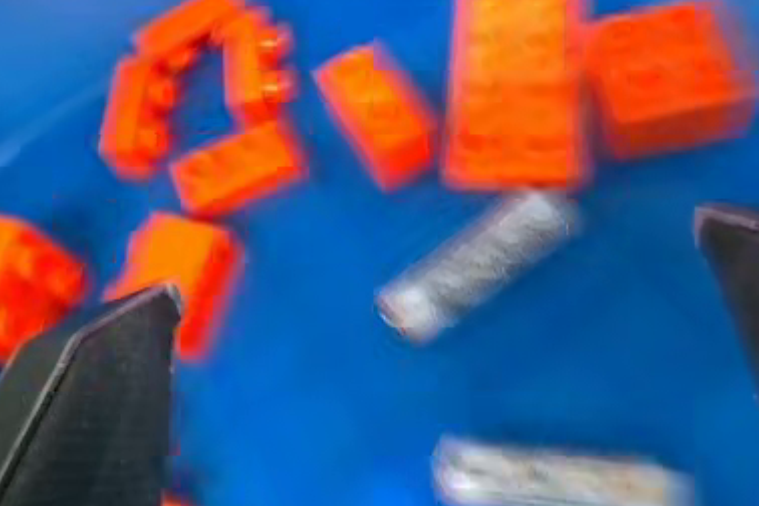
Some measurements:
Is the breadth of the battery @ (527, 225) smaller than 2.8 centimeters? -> Yes.
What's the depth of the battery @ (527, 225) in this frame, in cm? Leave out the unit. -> 19.7
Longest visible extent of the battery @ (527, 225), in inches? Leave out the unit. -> 2.1
